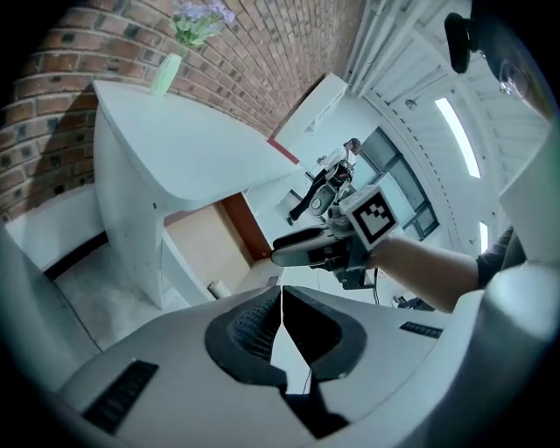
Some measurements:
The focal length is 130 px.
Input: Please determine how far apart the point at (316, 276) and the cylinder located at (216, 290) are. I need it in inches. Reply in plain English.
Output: I'd say 60.3 inches.
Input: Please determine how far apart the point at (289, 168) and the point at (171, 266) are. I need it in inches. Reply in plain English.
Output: I'd say 21.7 inches.
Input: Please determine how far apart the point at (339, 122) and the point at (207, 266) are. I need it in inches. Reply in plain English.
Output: I'd say 132.4 inches.
